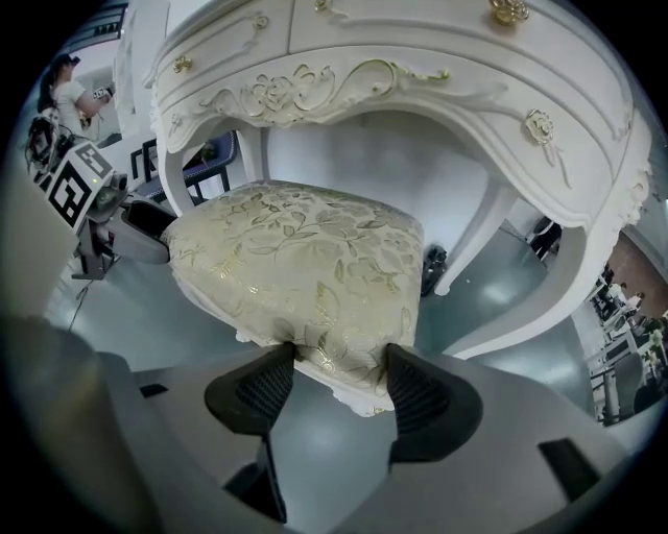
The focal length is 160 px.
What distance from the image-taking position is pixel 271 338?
9.5cm

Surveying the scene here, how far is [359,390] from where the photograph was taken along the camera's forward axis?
0.271 feet

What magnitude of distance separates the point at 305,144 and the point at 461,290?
0.967 meters

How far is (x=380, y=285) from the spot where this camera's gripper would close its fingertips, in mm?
56

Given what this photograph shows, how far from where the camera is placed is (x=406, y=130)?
1.197ft

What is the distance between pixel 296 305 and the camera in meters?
0.095

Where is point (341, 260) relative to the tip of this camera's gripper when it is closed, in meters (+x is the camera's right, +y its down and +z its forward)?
(0.011, -0.059, 0.007)

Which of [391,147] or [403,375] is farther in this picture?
[391,147]

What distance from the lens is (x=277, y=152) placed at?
0.561m

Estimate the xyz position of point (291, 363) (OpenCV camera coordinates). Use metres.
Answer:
(-0.028, 0.060, 0.088)

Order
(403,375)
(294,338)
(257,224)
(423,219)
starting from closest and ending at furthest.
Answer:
(403,375), (294,338), (257,224), (423,219)

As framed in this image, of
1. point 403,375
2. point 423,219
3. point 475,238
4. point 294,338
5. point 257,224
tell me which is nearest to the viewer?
point 403,375

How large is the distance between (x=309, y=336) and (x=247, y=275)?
0.060 m

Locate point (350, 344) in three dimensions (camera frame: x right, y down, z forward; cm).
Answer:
(0.8, 4.5, 8.6)

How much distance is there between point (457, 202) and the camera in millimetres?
441

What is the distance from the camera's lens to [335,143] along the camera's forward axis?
1.537 feet

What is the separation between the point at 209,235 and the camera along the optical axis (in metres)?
0.124

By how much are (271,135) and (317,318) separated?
0.764 meters

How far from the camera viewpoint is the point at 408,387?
6.4cm

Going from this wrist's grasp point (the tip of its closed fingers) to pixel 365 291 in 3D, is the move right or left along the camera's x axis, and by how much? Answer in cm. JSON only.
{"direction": "right", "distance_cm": 2.7}

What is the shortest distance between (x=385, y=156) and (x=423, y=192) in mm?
176

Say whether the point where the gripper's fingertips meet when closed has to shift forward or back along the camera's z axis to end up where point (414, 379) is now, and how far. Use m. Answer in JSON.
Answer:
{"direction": "back", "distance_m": 0.046}

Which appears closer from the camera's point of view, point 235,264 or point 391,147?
point 235,264

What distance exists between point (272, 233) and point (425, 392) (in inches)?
5.65

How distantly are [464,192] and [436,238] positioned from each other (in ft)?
0.659

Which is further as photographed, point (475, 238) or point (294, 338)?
point (475, 238)

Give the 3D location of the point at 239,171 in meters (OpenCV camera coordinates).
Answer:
(-0.479, -0.478, 0.634)
